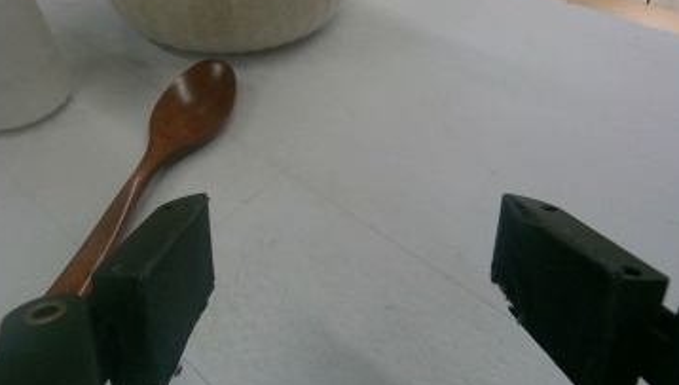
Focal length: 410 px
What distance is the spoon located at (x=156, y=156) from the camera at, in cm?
19.6cm.
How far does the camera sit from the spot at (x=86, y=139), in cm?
21.4cm.
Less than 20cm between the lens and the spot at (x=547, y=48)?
No.
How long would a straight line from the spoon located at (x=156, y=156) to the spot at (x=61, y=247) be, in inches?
2.3in.
